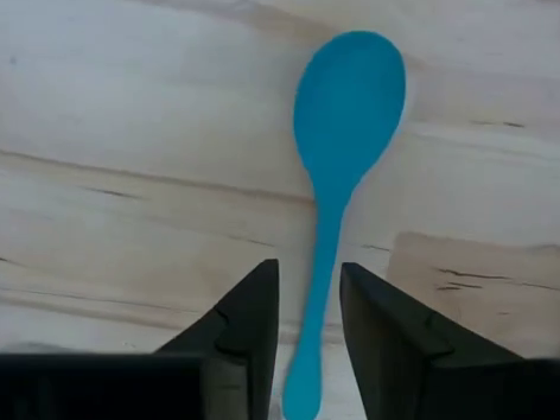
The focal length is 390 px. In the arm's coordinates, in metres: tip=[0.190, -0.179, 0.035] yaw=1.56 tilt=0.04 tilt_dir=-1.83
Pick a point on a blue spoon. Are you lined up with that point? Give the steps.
Blue spoon: at (341, 138)
Where the gripper would land: (307, 215)
Error right in the image ≈ 0.012 m
Error up in the image ≈ 0.032 m
Image right, in the arm's axes = (cos(yaw), sin(yaw)) = (cos(1.56), sin(1.56)) = (0.011, 1.000)
Image up, in the arm's axes = (-sin(yaw), cos(yaw)) = (-1.000, 0.011)
Move = error right * image right + error up * image up = 0.012 * (0.011, 1.000) + 0.032 * (-1.000, 0.011) = (-0.032, 0.012) m
Goal = tip + move = (0.190, -0.179) + (-0.032, 0.012) = (0.158, -0.167) m
Distance to move = sqrt((-0.032)^2 + 0.012^2) = 0.034 m
Lined up (within 0.02 m)? 0.034 >= 0.02, so no
